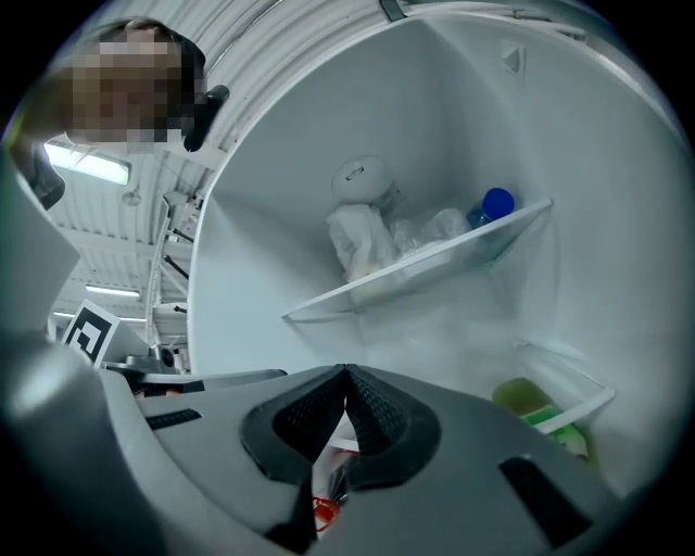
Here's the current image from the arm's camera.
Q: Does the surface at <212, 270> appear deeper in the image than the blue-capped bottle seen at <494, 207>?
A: Yes.
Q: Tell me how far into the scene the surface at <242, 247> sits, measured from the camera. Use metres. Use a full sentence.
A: The camera's distance to the surface at <242, 247> comes out to 0.261 m.
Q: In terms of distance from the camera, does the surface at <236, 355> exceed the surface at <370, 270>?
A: No.
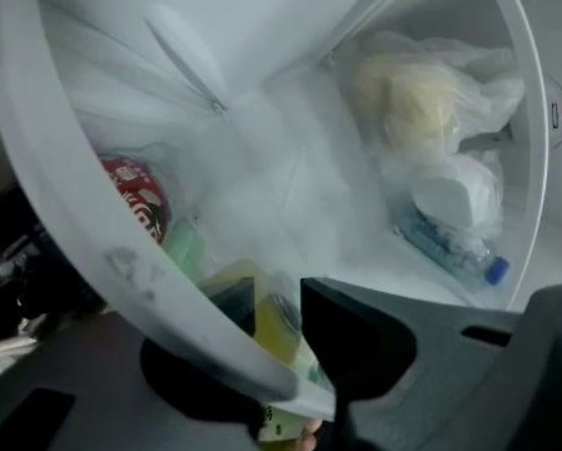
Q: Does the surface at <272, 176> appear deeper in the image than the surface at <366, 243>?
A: No.
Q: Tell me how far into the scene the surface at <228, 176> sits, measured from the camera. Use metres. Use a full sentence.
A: The camera's distance to the surface at <228, 176> comes out to 0.312 m.
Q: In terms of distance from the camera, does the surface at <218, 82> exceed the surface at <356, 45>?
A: No.
